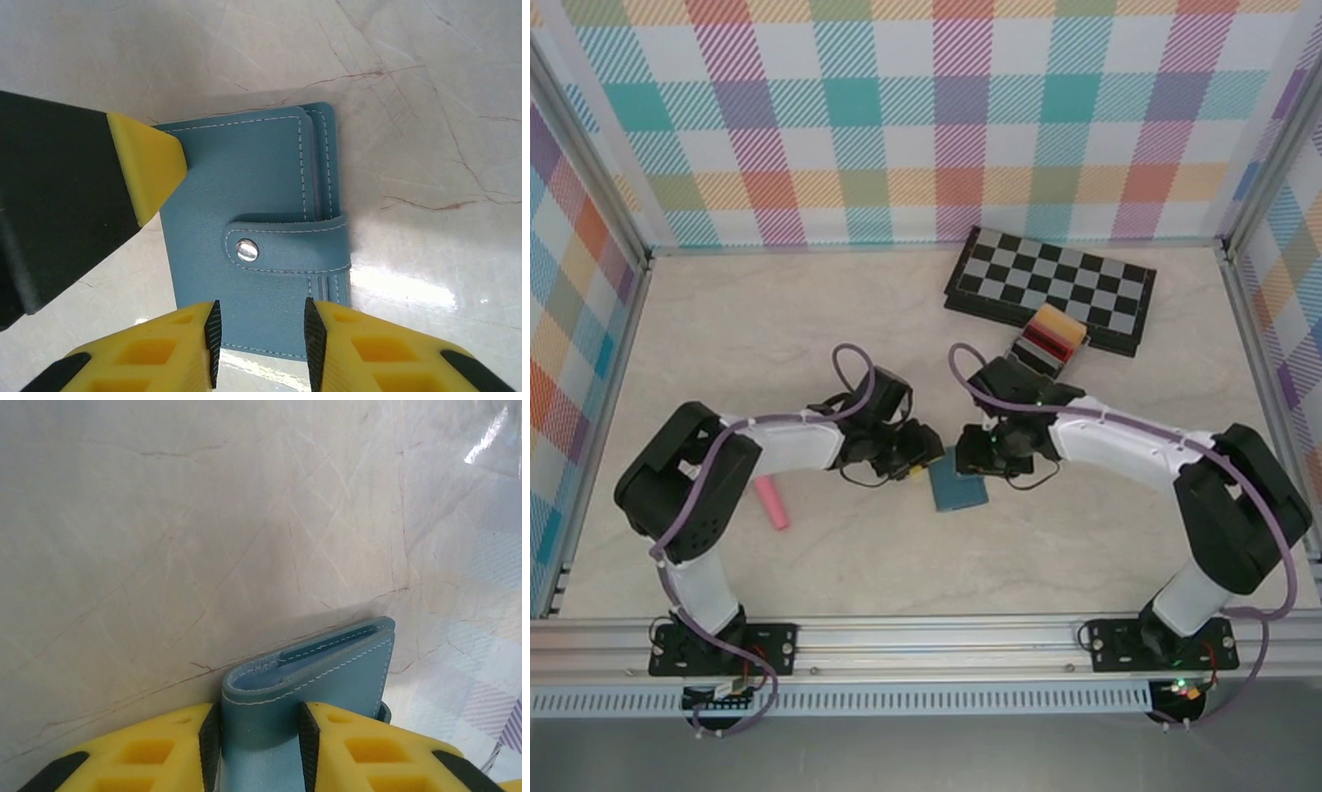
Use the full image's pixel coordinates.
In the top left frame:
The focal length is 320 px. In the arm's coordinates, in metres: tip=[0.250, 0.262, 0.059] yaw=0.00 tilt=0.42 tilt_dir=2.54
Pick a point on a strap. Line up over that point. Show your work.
Strap: at (285, 240)
Spot straight below the gripper: (290, 270)
Error right in the image ≈ -0.002 m
Error up in the image ≈ 0.012 m
Image right, in the arm's axes = (cos(yaw), sin(yaw)) = (cos(0.00), sin(0.00)) = (1.000, 0.000)
Image up, in the arm's axes = (-sin(yaw), cos(yaw)) = (0.000, 1.000)
Move = error right × image right + error up × image up = -0.002 × (1.000, 0.000) + 0.012 × (0.000, 1.000) = (-0.002, 0.012) m
New position = tip + move = (0.250, 0.262) + (-0.002, 0.012) = (0.248, 0.274) m
Length of the move = √((-0.002)² + 0.012²) = 0.012 m
Lined up before moving (within 0.02 m)? 0.012 < 0.02, so yes
